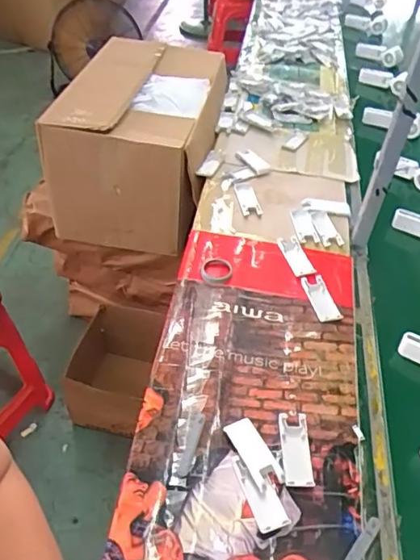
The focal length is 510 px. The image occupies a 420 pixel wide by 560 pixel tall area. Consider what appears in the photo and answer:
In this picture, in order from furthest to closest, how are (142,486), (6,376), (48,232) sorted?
(6,376)
(48,232)
(142,486)

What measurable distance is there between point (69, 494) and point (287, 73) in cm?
142.9

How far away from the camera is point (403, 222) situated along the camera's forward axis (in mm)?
1102

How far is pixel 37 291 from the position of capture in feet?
6.14

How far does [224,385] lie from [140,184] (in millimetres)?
607

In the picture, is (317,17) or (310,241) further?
(317,17)

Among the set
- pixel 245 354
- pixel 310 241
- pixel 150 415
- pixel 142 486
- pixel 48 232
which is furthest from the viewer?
pixel 48 232

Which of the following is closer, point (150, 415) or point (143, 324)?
point (150, 415)

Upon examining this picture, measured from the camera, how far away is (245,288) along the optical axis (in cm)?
91.9

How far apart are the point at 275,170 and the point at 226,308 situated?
444 millimetres

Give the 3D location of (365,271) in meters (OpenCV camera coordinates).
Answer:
(0.297, -0.016, 0.970)

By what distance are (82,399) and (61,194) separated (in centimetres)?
53.6

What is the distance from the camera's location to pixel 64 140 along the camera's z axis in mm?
1167

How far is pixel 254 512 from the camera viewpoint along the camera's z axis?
0.64m

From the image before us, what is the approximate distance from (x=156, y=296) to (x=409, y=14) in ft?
5.22

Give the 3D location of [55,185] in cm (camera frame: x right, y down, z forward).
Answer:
(-39.2, -24.1, 129.7)

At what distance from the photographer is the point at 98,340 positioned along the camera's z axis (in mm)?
1642

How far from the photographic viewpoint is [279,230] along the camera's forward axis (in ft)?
3.39

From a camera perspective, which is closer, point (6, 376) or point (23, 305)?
point (6, 376)

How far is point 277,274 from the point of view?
37.13 inches

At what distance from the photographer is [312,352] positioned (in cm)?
83.3

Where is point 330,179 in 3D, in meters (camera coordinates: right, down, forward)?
(0.283, -0.235, 1.189)

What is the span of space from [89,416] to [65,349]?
33.5 centimetres
